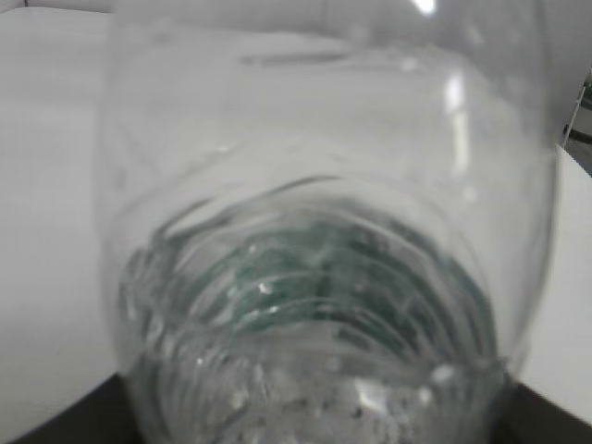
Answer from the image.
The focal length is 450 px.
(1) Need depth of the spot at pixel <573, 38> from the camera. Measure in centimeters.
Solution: Approx. 63.1 centimeters.
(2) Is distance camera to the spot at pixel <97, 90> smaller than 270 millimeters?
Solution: No.
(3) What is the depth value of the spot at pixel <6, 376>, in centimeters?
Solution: Approx. 16.8 centimeters.
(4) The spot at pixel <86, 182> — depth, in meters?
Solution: Approx. 0.279 meters.
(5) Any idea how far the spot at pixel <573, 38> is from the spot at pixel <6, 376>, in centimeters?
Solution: Approx. 73.4 centimeters.
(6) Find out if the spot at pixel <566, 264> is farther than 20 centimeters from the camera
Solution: Yes.
